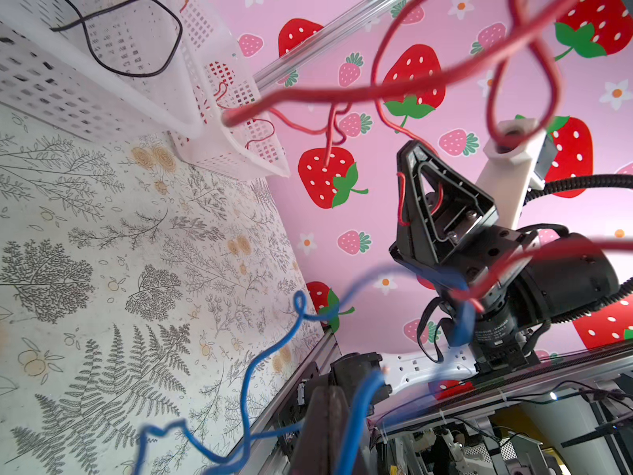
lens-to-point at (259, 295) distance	49 cm
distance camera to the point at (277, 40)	76 cm
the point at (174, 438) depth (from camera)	25 cm
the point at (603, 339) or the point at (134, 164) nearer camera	the point at (134, 164)
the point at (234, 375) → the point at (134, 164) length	28 cm
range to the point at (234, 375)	35 cm
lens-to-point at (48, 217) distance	23 cm
